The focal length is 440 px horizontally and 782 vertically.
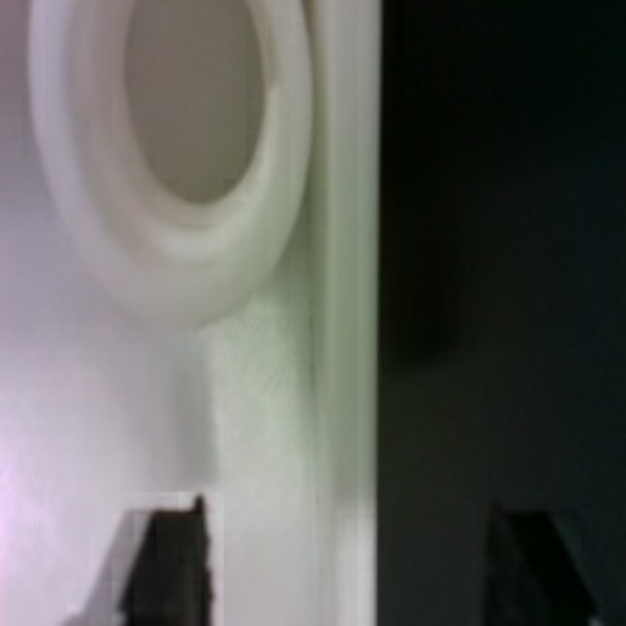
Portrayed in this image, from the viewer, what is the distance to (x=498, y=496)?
4.89 inches

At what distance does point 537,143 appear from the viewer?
10.5cm

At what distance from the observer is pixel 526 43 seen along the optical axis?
0.10 m
